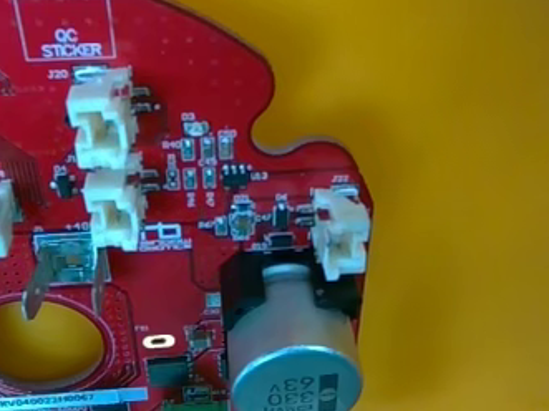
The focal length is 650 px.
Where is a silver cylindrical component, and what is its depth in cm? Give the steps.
Position in the image: (287, 362)
Opposite edges: (228, 356), (354, 338)
Size in the image = sqrt((354 - 228)^2 + (356 - 338)^2) = 127 px
Physical size ≈ 1.5 cm
Distance from the camera = focal length * physical size / size in the image = 650 * 1.5 / 127 = 7.7 cm
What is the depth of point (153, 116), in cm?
7.5
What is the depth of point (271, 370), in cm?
7.4
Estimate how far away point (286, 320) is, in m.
0.076
